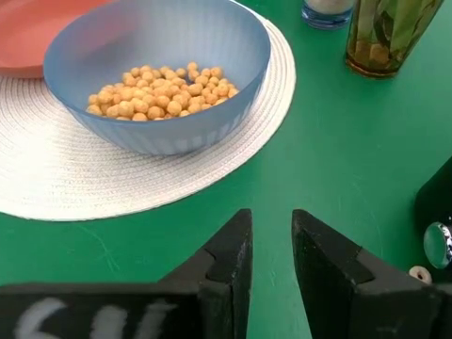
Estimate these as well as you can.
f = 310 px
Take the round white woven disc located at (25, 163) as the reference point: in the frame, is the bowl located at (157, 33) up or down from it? up
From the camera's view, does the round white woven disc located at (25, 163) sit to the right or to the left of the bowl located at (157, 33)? left
